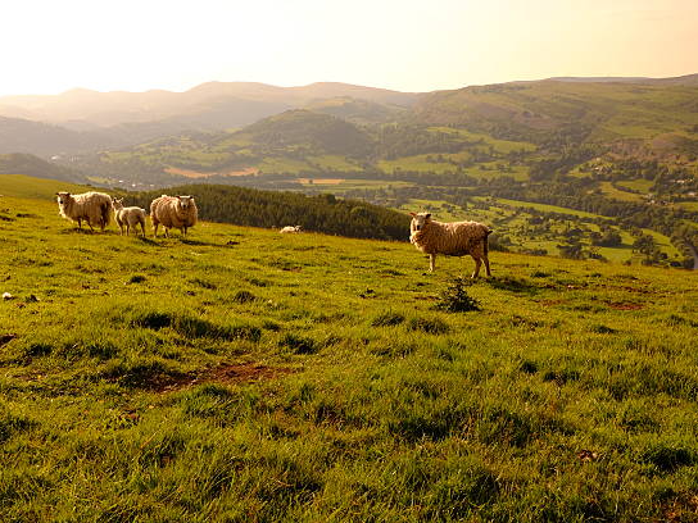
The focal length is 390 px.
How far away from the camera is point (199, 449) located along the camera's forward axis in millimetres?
4391

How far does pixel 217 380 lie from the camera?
668 centimetres

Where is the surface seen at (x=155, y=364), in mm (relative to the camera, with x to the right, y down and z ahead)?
(-3414, 1831, 6858)

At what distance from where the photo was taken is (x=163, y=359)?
23.1ft

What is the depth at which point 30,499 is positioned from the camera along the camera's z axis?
3563 millimetres

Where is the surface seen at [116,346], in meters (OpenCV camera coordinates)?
(-4.29, 1.58, 7.14)

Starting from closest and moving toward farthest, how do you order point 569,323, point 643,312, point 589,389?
point 589,389 < point 569,323 < point 643,312

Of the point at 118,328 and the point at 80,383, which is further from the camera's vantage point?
the point at 118,328

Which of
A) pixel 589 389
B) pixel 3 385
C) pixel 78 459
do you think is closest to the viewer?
pixel 78 459

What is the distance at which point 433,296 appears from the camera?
590 inches

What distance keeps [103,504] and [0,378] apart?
12.5 ft

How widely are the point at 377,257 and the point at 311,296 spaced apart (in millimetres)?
12480

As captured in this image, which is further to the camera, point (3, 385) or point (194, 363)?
point (194, 363)

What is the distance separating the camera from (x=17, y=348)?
22.7 ft

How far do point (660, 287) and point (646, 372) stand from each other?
16531mm

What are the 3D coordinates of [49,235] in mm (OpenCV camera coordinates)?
(-16274, -1414, 21055)

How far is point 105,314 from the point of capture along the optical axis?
833 cm

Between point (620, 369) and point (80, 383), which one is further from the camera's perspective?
point (620, 369)

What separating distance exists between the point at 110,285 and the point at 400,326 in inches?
376

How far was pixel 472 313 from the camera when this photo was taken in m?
12.2

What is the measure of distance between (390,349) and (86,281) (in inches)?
427

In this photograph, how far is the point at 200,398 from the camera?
5710mm

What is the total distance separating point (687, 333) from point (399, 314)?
8.51m
